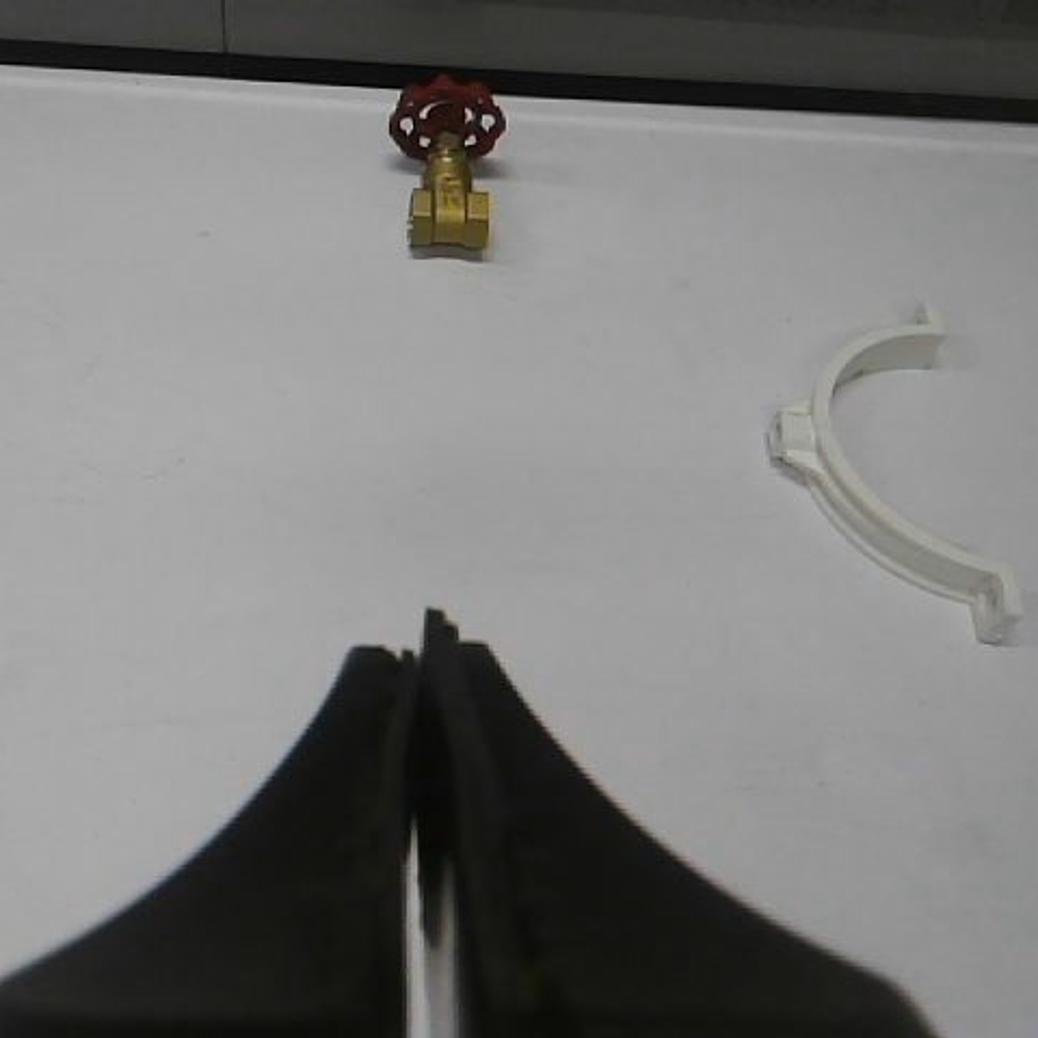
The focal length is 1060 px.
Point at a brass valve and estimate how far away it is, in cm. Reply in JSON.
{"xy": [448, 120], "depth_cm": 47.8}
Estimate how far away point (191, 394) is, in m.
0.409
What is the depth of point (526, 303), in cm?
45.3
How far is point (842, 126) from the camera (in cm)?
54.4
